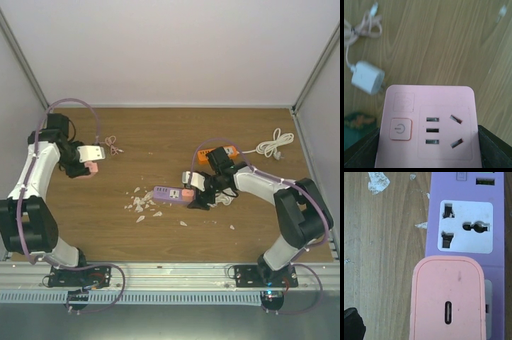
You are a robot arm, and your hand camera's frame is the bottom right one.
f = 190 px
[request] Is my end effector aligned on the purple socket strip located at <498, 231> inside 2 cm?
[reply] no
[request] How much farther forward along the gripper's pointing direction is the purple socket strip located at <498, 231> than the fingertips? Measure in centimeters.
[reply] Around 4 cm to go.
